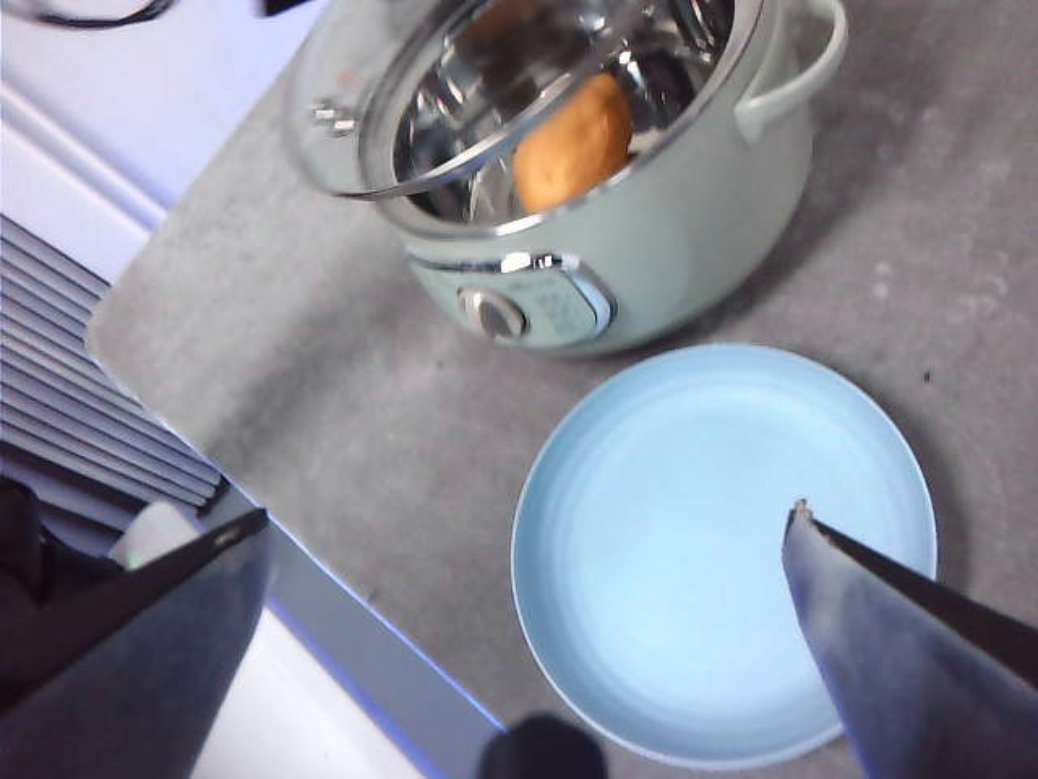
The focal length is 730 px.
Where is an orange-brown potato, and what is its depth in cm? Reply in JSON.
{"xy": [570, 145], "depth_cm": 40.0}
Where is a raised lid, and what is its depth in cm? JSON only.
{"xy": [487, 98], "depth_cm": 44.2}
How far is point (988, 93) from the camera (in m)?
0.41
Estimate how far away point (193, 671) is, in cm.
10.3
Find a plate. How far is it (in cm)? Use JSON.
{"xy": [724, 550], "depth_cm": 36.0}
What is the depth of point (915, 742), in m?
0.10
